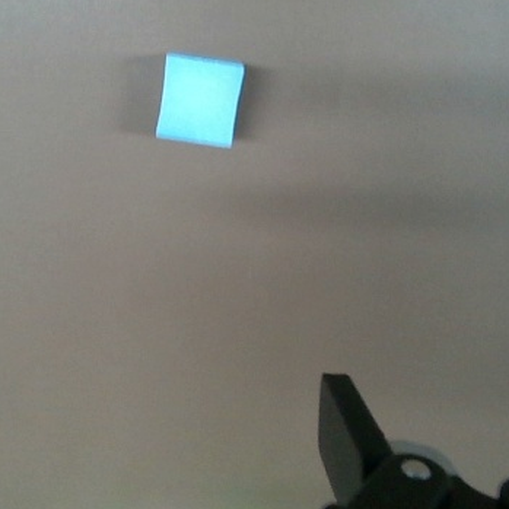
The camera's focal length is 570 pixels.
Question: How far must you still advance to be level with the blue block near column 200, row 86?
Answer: Around 26.3cm.

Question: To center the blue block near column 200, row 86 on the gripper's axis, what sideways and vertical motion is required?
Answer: 1.8cm right / 11.7cm up.

